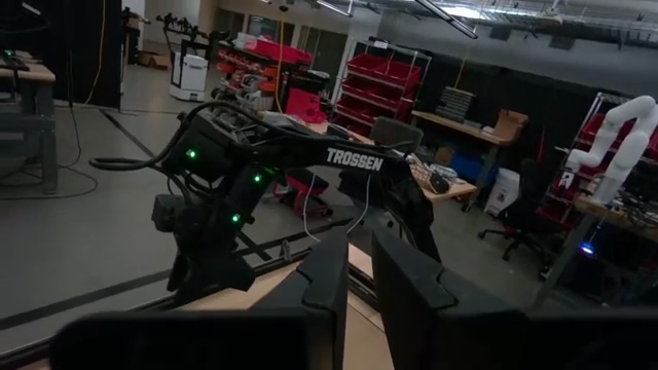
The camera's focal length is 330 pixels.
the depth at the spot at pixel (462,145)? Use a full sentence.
The z-distance from the camera to the spot at pixel (462,145) is 463.1 centimeters.
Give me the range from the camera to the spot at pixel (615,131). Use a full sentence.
The range from the camera to the spot at pixel (615,131) is 192.7 centimeters.
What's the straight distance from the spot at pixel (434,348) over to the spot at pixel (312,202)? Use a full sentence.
In the real scene, the spot at pixel (434,348) and the spot at pixel (312,202) are separated by 308.4 centimeters, point to point.
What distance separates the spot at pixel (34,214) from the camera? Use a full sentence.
In this image, the depth of the spot at pixel (34,214) is roughly 216.2 centimeters.
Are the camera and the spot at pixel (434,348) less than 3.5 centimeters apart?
no
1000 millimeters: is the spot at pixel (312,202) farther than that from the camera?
yes
